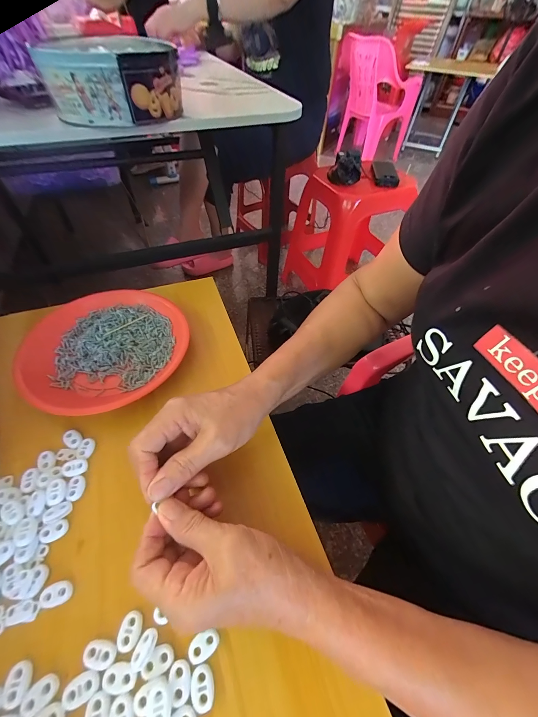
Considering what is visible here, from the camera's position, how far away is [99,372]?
0.35 metres

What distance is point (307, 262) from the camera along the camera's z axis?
4.219 ft

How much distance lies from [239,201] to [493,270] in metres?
1.39

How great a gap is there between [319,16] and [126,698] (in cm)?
135.5

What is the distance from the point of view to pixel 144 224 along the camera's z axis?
61.80 inches

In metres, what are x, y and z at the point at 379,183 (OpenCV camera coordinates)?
(0.341, -0.539, 0.887)

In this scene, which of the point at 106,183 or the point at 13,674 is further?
the point at 106,183

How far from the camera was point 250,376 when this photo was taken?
11.12 inches

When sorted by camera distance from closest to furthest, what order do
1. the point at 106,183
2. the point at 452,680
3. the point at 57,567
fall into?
1. the point at 452,680
2. the point at 57,567
3. the point at 106,183

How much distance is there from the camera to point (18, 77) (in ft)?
1.65

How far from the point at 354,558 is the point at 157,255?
839 millimetres

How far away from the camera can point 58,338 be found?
15.05 inches

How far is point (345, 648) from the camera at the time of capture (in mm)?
180

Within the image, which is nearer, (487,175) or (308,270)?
(487,175)

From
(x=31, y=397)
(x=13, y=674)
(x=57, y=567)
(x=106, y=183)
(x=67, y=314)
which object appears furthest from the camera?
(x=106, y=183)

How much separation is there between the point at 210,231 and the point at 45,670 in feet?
5.60

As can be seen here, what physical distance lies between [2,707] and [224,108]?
2.562ft

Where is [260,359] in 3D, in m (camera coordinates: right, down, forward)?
(-0.019, 0.002, 0.622)

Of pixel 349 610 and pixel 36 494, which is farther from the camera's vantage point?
pixel 36 494

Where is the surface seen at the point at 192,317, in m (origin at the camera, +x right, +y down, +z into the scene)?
(-0.115, -0.061, 0.434)

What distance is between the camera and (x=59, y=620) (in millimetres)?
218

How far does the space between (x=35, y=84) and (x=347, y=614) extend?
2.868 ft

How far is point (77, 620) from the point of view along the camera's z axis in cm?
21.9
